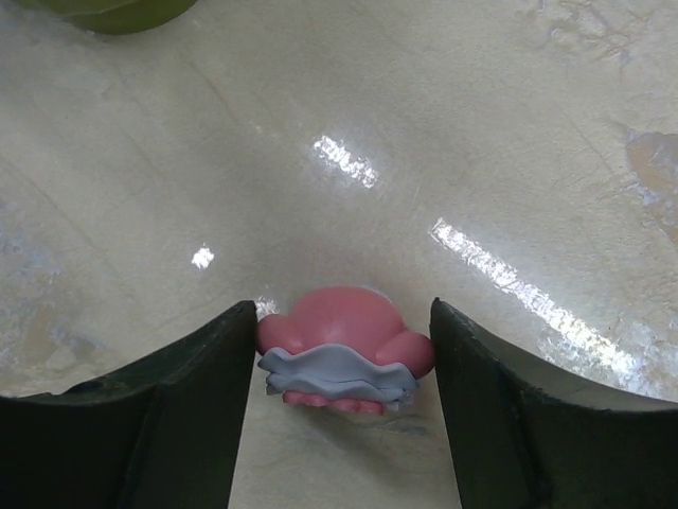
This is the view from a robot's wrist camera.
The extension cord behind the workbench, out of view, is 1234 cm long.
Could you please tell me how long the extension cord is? The extension cord is 1234 cm long.
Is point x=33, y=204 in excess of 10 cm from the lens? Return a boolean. true
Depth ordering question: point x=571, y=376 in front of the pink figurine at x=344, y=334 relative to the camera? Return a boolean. true
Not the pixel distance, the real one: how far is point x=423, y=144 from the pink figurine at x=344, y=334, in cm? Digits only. 9.2
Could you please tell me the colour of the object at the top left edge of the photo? Green
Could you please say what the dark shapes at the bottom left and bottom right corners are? They are the two fingers of the gripper.
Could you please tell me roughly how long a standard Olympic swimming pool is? A standard Olympic swimming pool is 50 metres long.
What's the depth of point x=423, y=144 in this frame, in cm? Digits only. 17.4
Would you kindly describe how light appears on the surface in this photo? Bright, shiny reflections
